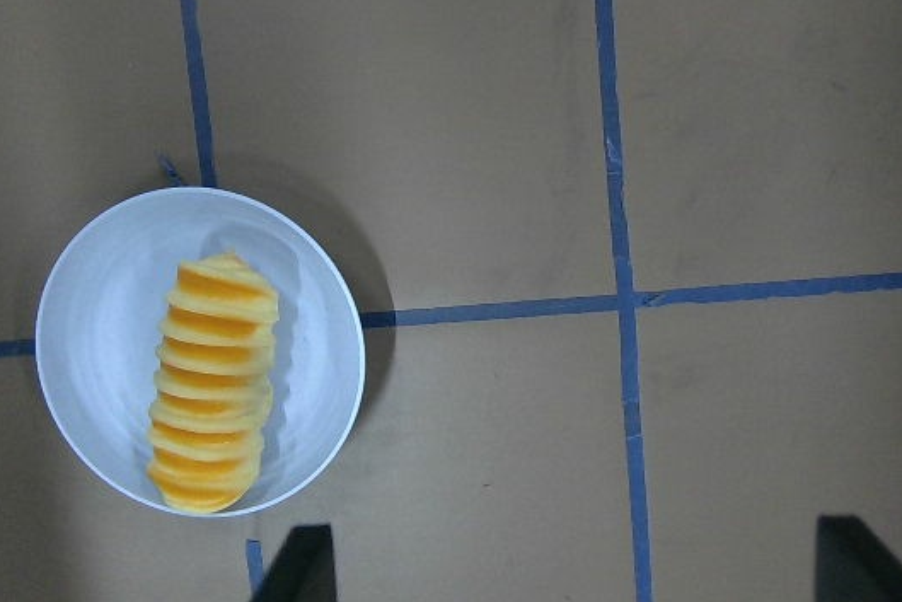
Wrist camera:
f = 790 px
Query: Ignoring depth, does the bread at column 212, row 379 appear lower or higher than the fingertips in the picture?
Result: The bread at column 212, row 379 is higher in the picture.
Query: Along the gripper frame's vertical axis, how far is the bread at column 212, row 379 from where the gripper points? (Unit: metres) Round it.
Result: You'd move 0.05 m down.
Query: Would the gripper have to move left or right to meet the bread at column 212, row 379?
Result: Confirmed: left.
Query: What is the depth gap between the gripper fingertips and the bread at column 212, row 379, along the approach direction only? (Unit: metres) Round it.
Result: Roughly 0.29 m.
